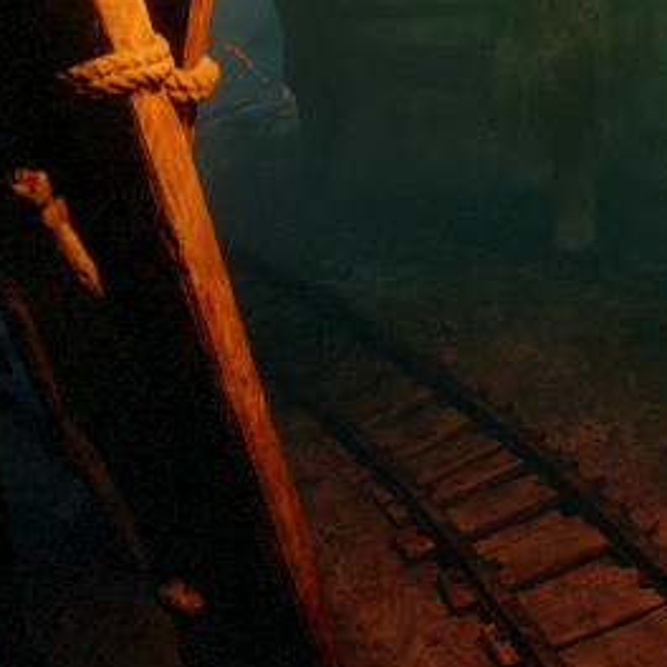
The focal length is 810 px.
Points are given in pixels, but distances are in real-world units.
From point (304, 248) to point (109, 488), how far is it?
13.1 ft

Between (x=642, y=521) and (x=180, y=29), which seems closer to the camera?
(x=180, y=29)

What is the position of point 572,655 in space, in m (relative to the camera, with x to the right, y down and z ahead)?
(1.08, 1.48, 3.69)

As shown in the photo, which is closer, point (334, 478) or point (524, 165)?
point (334, 478)

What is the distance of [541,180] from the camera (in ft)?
25.3

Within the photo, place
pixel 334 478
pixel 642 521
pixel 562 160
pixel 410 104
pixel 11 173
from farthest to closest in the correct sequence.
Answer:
pixel 410 104 > pixel 562 160 > pixel 334 478 > pixel 642 521 > pixel 11 173

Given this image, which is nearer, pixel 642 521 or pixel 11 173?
pixel 11 173

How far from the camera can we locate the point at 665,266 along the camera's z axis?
21.0ft

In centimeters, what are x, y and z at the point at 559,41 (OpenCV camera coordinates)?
(141, -182, 601)

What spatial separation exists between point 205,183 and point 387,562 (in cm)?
597

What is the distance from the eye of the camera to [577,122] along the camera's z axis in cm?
623

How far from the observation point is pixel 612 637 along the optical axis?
374 centimetres

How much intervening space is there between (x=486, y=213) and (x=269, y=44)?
7.65 m

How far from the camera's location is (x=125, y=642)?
4.19 m

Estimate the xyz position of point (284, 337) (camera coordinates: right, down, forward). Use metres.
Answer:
(-0.41, 0.06, 6.37)

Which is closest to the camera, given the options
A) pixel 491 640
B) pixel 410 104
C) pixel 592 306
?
pixel 491 640

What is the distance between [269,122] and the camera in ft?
35.0

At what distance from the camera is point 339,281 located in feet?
23.4

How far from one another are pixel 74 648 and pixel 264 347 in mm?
2683

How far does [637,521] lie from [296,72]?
5.24 metres

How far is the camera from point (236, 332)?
2128mm

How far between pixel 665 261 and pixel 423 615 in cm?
361

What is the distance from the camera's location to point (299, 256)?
7.67 meters
